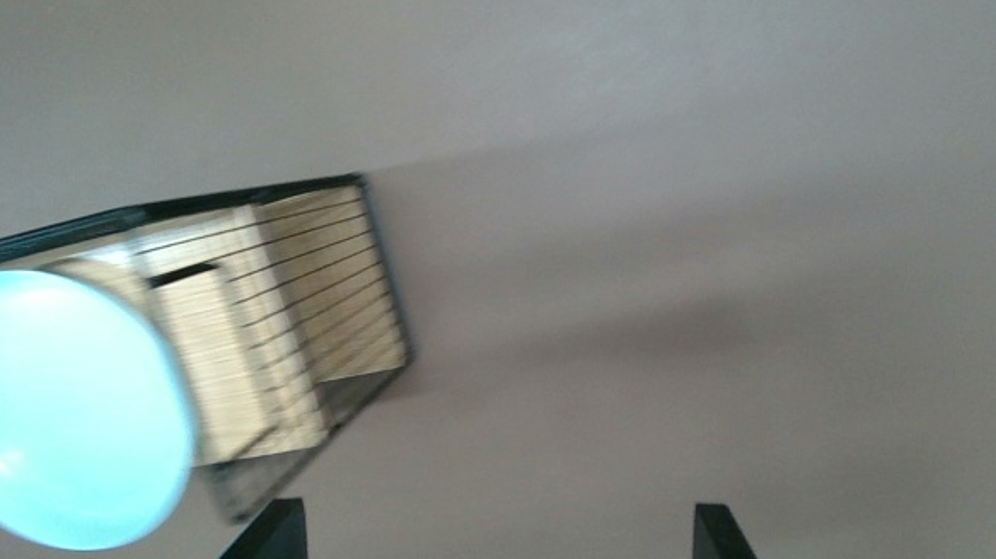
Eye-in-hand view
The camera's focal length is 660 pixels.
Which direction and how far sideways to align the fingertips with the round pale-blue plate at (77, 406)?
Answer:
28.6 centimeters to the left
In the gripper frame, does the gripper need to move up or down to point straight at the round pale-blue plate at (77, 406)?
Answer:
down
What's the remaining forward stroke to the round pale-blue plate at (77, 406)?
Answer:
roughly 24.9 centimeters
